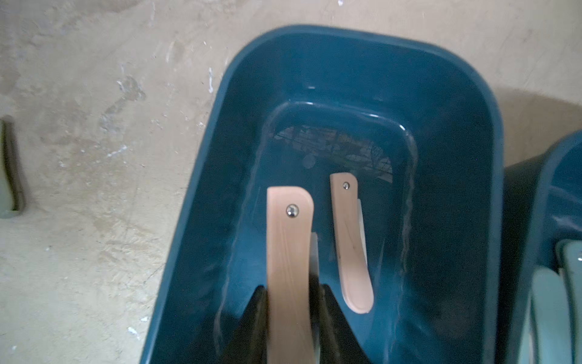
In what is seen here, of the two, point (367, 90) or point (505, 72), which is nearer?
point (367, 90)

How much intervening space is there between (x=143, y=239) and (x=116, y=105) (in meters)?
0.129

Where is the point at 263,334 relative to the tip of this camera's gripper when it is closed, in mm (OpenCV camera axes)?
(-10, 4, -17)

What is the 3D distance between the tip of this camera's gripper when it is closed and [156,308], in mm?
72

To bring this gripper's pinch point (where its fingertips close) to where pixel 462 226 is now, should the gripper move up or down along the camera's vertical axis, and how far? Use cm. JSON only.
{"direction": "up", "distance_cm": 2.6}

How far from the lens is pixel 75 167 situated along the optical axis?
0.196 meters

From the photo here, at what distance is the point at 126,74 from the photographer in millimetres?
211

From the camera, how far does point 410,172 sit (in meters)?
0.169

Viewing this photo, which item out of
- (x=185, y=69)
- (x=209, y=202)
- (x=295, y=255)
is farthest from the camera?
(x=185, y=69)

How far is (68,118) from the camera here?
8.09 inches

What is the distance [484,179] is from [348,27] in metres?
0.178

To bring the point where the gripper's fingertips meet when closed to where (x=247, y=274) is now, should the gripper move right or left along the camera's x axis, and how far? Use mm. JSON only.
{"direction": "left", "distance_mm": 35}

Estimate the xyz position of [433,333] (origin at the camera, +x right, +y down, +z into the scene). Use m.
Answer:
(0.090, 0.088, 0.127)

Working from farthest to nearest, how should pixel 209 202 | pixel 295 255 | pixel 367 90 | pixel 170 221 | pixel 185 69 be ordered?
pixel 185 69 → pixel 170 221 → pixel 367 90 → pixel 209 202 → pixel 295 255

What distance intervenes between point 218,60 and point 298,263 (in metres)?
0.204

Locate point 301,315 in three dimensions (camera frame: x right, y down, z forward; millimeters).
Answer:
(5, 54, 88)

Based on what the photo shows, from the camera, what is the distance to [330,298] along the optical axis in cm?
8.4

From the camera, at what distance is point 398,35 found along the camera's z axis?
20.1 cm

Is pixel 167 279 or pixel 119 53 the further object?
pixel 119 53

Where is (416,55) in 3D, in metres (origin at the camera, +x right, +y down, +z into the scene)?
(0.079, -0.072, 0.126)

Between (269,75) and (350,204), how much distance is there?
11.4cm

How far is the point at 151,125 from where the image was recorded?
199 mm

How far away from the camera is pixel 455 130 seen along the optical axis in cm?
13.6

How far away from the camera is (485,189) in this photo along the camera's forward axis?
111 millimetres

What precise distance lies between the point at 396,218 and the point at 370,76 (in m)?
0.104

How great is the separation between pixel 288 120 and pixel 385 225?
0.381 feet
